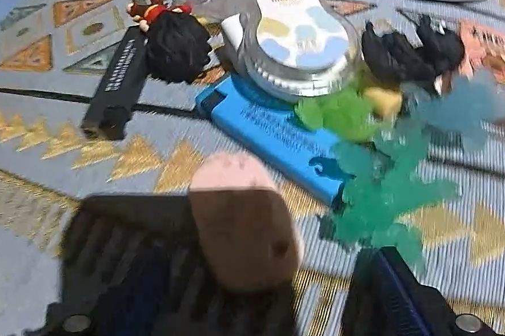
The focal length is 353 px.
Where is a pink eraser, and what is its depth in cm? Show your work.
Position in the image: (244, 225)
Edge pixels: (199, 237), (286, 204)
Size in pixels = √((286 − 199)² + (237 − 204)²) = 93 px
Actual size ≈ 3.4 cm
Depth = focal length × actual size / size in pixels = 353 × 3.4 / 93 = 12.9 cm
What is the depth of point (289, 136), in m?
0.140
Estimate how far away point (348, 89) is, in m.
0.140
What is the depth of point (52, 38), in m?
0.232
